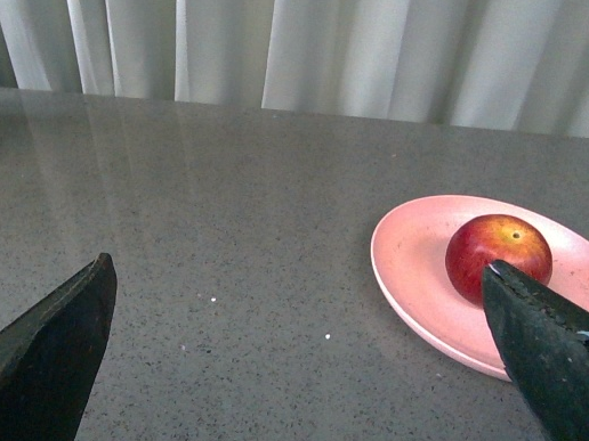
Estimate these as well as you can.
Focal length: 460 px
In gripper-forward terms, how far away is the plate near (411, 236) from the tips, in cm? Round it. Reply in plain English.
Around 30 cm forward.
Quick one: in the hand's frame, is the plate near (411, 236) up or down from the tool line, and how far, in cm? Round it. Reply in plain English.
Move 22 cm down.
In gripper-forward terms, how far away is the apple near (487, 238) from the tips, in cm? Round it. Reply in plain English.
Around 22 cm forward.
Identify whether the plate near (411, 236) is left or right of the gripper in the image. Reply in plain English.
Right, no doubt.
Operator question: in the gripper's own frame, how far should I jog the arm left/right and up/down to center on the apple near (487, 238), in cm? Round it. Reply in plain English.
Go 19 cm to the right and 16 cm down.
